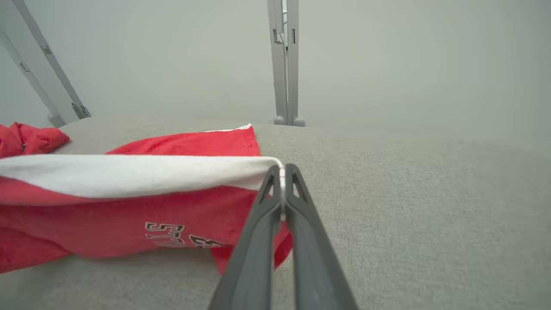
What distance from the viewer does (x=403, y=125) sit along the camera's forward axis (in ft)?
2.069

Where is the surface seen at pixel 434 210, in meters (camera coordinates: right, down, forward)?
(0.181, 0.064, 0.240)

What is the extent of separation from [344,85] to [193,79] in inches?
20.04

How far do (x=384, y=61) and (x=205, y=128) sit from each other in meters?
0.478

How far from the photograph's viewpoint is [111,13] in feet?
2.229

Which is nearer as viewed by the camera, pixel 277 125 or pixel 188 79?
pixel 277 125

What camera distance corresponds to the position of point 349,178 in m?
0.286

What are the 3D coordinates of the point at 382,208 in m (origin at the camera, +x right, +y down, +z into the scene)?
(0.123, 0.063, 0.245)

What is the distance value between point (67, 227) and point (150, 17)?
2.395ft

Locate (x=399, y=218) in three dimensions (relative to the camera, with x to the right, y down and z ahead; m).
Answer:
(0.137, 0.071, 0.233)

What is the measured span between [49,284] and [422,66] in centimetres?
77.0

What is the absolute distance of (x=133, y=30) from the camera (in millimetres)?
695

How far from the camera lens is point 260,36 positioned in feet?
1.966

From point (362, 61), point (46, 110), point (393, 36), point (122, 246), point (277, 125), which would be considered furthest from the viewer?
point (46, 110)

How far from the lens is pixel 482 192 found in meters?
0.259

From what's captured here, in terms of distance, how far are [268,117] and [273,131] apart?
1.157ft

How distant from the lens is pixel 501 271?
183 millimetres

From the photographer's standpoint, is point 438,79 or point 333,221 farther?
point 438,79

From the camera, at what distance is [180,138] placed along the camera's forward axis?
36.0cm

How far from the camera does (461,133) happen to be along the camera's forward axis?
593 mm

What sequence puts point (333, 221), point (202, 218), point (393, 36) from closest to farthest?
point (202, 218) < point (333, 221) < point (393, 36)

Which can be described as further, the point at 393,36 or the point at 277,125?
the point at 393,36

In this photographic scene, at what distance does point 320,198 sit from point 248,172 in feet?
0.562
